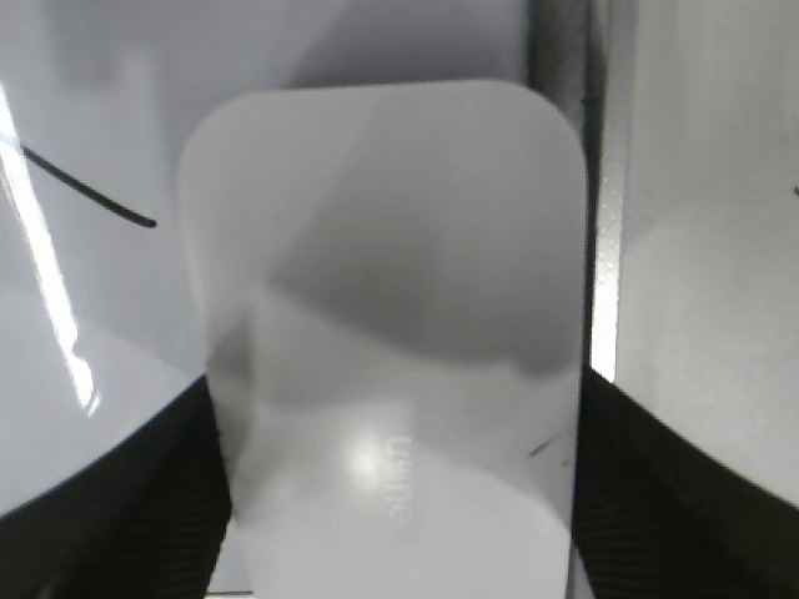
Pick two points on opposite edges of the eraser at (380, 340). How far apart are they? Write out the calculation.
Actual size ≈ 5.8 cm
Edge pixels: (207, 340), (581, 340)
Apparent size = 581 - 207 = 374 px
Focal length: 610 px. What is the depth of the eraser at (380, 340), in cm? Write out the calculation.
Depth = focal length × actual size / apparent size = 610 × 5.8 / 374 = 9.5 cm
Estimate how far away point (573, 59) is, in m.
0.11
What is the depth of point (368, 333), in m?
0.09
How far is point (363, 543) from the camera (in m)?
0.11
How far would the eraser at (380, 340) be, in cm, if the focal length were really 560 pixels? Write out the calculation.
Depth = focal length × actual size / apparent size = 560 × 5.8 / 374 = 8.7 cm
